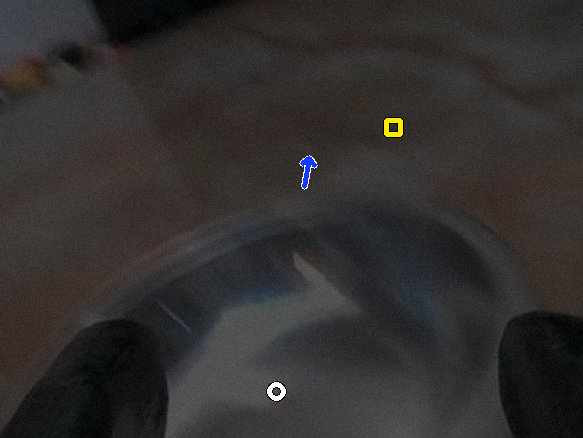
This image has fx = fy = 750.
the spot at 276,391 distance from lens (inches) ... 10
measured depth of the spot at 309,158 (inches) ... 17
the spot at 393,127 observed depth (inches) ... 17
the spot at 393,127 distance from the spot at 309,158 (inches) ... 2
